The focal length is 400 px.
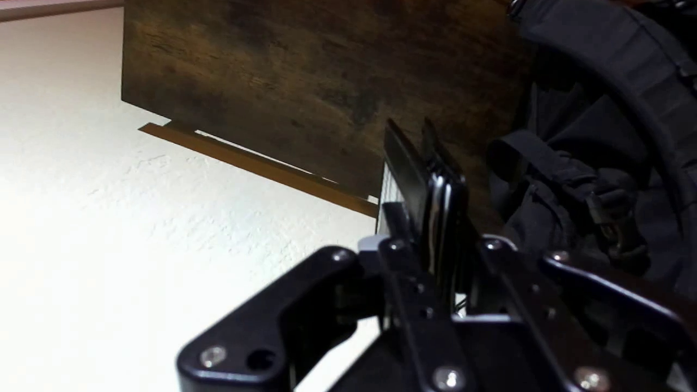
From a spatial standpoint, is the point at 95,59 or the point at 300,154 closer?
the point at 300,154

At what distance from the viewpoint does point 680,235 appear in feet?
0.80

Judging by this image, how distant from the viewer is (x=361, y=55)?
443mm

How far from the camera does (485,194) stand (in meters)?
0.50

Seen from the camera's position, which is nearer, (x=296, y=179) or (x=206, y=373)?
(x=206, y=373)

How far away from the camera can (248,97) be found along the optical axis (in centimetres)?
48.6

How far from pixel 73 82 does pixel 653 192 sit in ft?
2.27

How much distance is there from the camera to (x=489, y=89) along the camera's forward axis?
0.44m

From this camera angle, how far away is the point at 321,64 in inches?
17.88

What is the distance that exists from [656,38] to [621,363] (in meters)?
0.29

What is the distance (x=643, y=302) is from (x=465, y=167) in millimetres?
399

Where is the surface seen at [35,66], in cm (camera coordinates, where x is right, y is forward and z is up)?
(-45.7, 58.0, 18.9)

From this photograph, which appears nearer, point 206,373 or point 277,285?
point 206,373

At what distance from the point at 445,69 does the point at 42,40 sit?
0.66 m

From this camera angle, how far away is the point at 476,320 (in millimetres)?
96

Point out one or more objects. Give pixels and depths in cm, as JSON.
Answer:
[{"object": "wallet", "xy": [449, 207], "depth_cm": 13.4}]

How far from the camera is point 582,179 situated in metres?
0.27

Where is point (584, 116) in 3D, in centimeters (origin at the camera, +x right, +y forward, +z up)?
(17.1, 29.4, 5.9)
